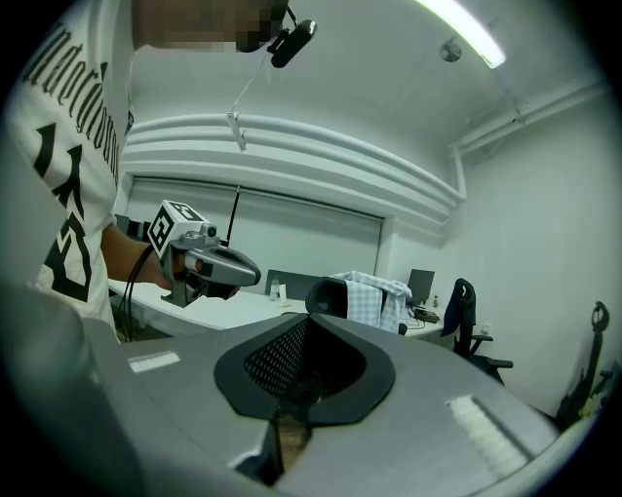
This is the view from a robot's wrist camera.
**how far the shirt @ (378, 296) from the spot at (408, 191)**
1.63 meters

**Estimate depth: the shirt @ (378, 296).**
0.39 meters

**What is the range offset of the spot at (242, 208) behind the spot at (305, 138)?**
0.43 meters

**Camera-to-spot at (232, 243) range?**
1.46 meters

